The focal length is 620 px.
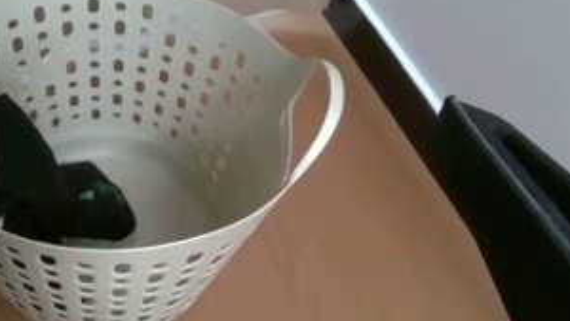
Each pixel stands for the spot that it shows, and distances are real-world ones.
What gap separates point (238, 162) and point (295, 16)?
0.500 metres

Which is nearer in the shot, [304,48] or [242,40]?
[242,40]

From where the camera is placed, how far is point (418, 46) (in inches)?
41.75

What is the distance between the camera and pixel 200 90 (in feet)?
2.688

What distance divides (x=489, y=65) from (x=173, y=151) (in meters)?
0.465

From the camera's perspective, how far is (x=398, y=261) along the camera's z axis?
37.95 inches

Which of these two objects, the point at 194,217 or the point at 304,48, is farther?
the point at 304,48

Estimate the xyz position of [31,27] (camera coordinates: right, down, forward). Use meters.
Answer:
(-0.306, -0.162, 0.712)

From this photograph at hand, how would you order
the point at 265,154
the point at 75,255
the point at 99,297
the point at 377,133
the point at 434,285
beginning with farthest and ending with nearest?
1. the point at 377,133
2. the point at 434,285
3. the point at 265,154
4. the point at 99,297
5. the point at 75,255

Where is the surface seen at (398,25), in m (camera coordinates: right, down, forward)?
(0.186, -0.227, 1.089)

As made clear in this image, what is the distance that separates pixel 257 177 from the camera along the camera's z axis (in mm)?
728

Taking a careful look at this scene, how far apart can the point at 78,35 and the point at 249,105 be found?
0.240m

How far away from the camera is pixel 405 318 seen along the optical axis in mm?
910

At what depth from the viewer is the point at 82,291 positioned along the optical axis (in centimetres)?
59.2

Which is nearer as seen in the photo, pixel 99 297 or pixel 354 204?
pixel 99 297

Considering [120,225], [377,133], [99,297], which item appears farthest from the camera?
[377,133]

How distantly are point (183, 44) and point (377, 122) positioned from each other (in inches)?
17.72

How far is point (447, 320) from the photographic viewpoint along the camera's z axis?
926 millimetres

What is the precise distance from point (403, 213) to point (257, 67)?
16.07 inches

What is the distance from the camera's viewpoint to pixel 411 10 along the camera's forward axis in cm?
105.0

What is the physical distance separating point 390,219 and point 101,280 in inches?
21.71

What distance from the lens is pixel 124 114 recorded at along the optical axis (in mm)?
896

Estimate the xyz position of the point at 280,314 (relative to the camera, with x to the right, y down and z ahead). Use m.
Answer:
(-0.008, 0.210, 0.864)
